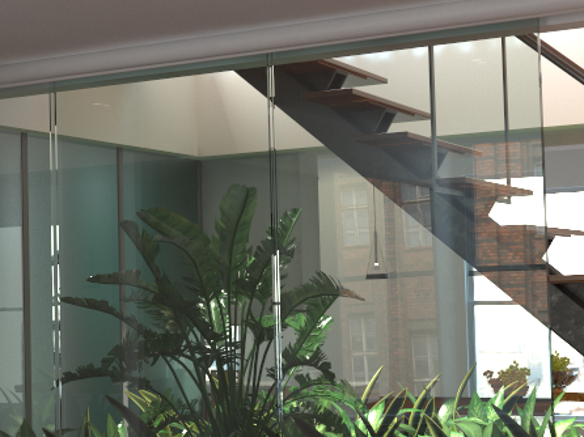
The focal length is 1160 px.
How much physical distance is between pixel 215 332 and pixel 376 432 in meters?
0.66

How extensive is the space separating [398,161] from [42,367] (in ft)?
5.24

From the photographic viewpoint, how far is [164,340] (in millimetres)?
4013

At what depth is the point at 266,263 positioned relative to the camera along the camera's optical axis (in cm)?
383

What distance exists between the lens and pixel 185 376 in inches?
156

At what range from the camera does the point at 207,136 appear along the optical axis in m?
3.96

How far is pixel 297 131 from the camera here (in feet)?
12.5

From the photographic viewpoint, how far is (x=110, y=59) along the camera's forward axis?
4.04m

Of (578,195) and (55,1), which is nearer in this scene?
(55,1)

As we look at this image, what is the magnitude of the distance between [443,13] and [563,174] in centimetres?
261

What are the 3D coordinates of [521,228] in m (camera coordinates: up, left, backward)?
(-0.03, -0.68, -3.42)

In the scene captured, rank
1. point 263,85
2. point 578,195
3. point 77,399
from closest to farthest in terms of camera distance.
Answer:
point 263,85 < point 77,399 < point 578,195

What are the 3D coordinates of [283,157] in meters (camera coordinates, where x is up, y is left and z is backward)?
(0.20, 0.03, -3.82)

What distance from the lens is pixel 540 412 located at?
3375 millimetres

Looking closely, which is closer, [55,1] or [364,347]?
[55,1]

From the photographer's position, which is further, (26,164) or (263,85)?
(26,164)

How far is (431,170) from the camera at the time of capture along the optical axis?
141 inches

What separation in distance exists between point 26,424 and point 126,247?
0.80m

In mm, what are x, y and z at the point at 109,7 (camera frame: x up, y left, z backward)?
(625, 538, -3469)

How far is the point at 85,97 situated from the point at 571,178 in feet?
8.92

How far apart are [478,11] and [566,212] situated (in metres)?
2.65

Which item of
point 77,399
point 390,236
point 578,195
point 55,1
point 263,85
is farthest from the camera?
point 578,195

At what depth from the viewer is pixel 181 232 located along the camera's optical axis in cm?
400
